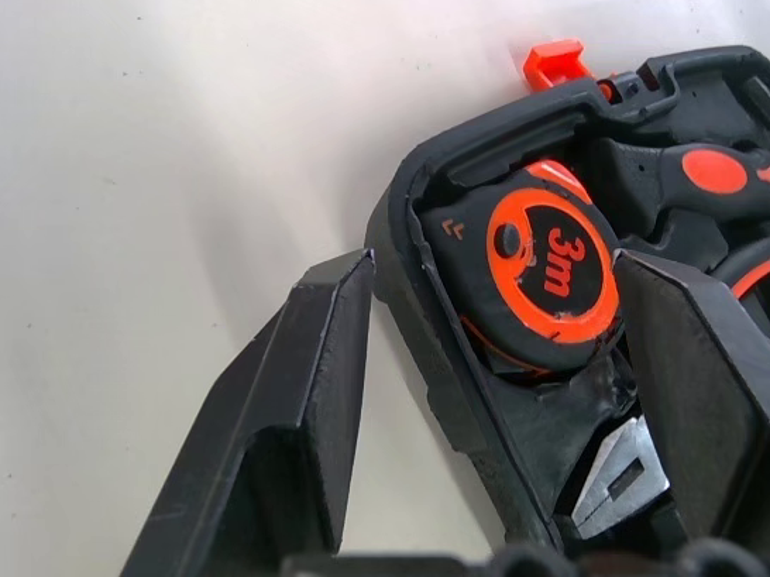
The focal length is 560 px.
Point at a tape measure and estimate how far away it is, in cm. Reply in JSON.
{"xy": [522, 248], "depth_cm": 15.1}
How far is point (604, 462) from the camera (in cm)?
14.7
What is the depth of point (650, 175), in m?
0.19
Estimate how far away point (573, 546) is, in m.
0.13
